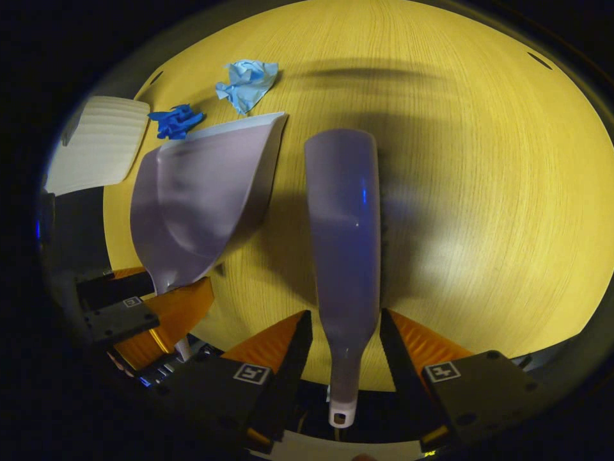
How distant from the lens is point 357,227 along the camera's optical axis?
0.098 m

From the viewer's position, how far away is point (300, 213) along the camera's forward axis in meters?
0.154

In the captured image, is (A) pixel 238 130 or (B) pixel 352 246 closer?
(B) pixel 352 246

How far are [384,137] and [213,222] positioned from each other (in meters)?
0.163

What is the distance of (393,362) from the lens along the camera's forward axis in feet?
0.262

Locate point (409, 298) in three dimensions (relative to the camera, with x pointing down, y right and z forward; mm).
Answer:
(61, 79, 139)

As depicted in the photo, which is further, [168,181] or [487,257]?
[168,181]

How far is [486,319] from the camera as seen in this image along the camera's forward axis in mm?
117

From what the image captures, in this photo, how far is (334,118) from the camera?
0.428ft

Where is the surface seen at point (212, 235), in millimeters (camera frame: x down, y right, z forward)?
(5, -91, 181)

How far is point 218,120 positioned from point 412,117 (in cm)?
17.4

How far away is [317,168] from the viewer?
0.333 ft

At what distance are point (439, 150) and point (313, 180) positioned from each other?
0.304 feet

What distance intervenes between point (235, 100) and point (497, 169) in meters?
0.225

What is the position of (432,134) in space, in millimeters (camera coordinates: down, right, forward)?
(-78, 84, 109)

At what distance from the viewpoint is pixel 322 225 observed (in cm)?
10.3

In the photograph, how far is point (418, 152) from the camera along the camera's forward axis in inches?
4.54

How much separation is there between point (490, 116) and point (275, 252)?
22.1cm

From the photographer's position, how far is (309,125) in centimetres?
13.8

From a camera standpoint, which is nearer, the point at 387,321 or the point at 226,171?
the point at 387,321

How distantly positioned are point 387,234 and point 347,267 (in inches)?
2.05
